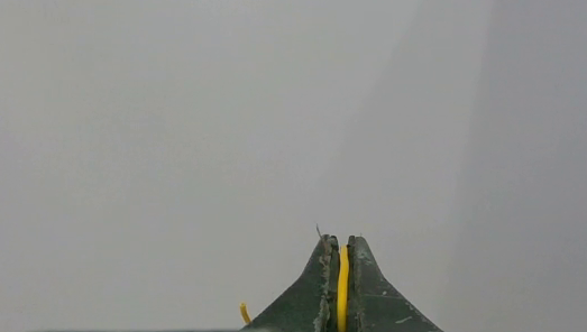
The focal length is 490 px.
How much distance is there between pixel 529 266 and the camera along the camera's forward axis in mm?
539

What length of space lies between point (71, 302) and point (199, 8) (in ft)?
0.985

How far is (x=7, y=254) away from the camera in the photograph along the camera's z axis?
0.423 metres

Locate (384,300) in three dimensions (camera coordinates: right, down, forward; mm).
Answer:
(18, 26, 93)

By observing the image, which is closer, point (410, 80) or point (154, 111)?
point (154, 111)

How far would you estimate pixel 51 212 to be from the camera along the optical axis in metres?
0.437

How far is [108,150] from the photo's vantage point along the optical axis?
0.458m

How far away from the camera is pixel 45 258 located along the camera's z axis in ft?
1.406

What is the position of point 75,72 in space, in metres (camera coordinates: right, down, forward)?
(-0.195, -0.084, 0.464)

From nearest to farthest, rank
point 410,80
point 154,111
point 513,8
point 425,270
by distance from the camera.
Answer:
point 154,111 → point 425,270 → point 410,80 → point 513,8

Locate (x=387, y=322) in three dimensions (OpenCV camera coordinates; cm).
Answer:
(1.6, 2.7, 8.1)

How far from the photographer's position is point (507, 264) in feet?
1.747

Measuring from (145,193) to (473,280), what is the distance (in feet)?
1.166

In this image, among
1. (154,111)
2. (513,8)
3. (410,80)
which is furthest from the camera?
(513,8)

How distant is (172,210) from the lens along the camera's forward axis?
46.1cm

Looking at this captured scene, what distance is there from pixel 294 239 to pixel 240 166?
0.089 m

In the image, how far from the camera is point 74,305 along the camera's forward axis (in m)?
0.427

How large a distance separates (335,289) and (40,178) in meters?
0.408

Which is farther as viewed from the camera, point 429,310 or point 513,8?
point 513,8

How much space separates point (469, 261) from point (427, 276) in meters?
0.056

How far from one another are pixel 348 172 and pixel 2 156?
0.312 m

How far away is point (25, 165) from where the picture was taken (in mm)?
439
